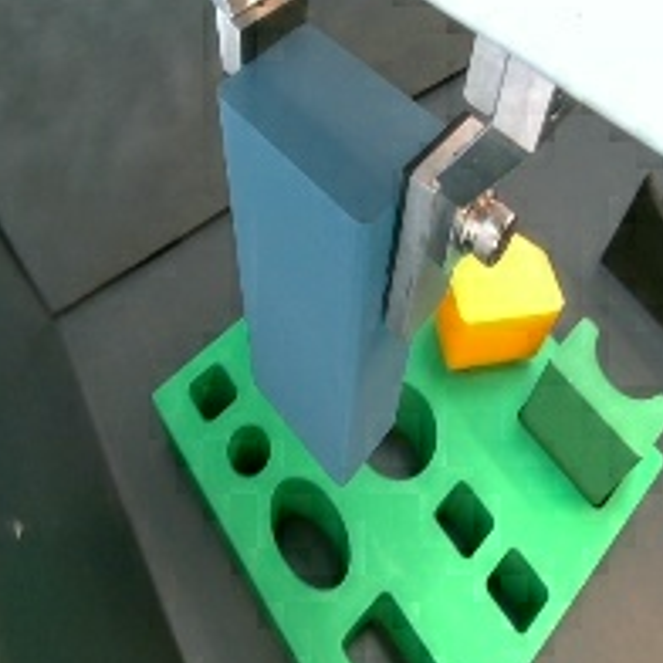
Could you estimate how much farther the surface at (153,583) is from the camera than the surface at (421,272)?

approx. 21.0 centimeters

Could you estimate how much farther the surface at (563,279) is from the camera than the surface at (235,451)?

approx. 11.8 centimeters

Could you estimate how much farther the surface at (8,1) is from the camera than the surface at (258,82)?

approx. 23.5 centimeters

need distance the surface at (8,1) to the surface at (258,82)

approx. 34.6 centimeters

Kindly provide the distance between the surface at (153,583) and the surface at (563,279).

approx. 36.7 centimeters

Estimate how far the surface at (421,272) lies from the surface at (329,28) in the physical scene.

approx. 41.8 centimeters

